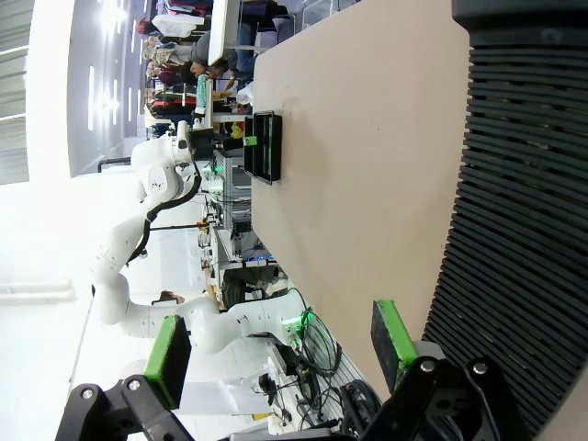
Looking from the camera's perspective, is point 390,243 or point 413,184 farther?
point 390,243

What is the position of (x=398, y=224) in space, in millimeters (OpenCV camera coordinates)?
(133, -5, 416)

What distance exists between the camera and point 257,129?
35.22 inches

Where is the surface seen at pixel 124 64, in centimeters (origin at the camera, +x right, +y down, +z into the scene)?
(-378.7, -363.0, 607.1)

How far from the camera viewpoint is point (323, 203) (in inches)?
24.26

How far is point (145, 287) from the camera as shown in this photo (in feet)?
11.235

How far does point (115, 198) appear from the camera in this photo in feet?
12.565

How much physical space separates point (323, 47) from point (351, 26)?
10.1cm

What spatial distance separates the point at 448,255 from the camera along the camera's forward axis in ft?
1.009

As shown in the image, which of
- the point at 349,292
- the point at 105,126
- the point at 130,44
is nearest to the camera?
the point at 349,292

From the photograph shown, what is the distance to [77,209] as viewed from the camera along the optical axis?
364.8 centimetres

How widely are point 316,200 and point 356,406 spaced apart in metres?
0.546

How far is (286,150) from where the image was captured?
2.576ft

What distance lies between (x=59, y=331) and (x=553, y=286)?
4656mm

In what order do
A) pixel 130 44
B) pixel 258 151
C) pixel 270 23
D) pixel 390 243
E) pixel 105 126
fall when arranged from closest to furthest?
pixel 390 243 < pixel 258 151 < pixel 270 23 < pixel 105 126 < pixel 130 44

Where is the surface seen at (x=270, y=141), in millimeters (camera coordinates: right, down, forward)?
(-64, -224, 831)

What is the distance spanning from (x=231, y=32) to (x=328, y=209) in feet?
5.366

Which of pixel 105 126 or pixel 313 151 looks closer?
pixel 313 151

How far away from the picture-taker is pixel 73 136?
3565 millimetres

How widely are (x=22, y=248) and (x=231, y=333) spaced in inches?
167.94

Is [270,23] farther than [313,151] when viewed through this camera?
Yes

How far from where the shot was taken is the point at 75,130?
144.81 inches

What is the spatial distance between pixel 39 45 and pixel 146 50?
94.70 inches
